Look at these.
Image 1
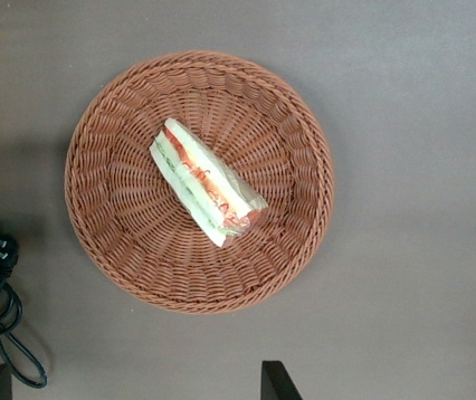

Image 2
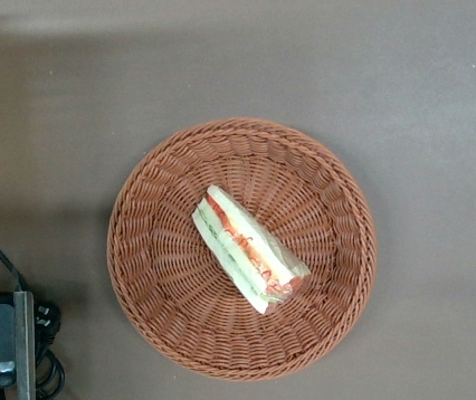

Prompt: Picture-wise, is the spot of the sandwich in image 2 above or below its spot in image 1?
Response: Below.

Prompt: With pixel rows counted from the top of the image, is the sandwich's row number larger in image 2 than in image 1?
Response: Yes.

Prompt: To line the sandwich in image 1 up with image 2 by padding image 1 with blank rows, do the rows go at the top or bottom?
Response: Top.

